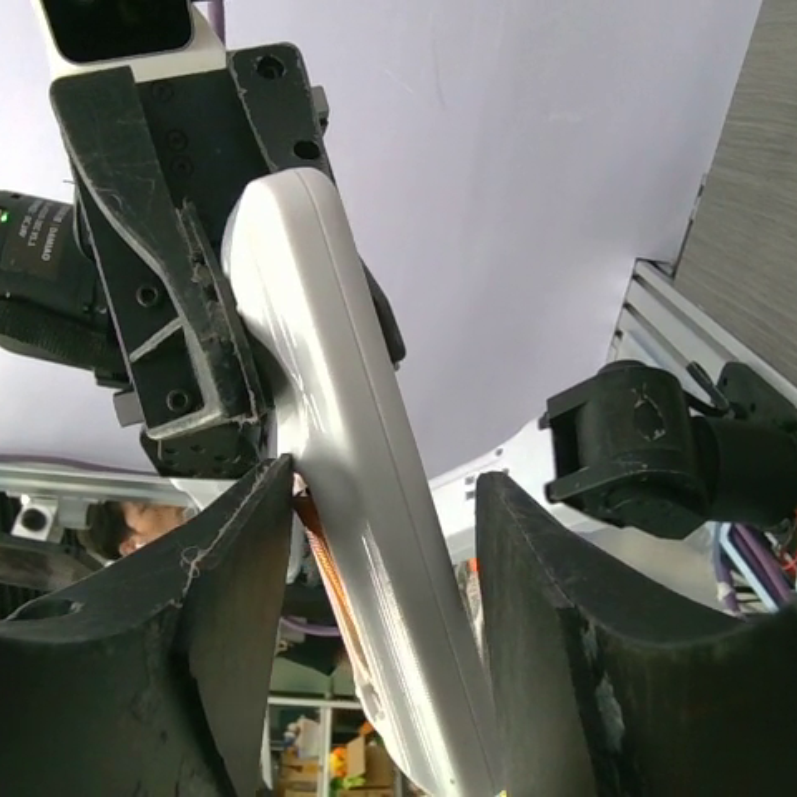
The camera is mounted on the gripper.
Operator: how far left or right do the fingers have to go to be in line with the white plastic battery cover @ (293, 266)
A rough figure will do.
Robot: left by 15 millimeters
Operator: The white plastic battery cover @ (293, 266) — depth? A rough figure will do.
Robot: 123 millimeters
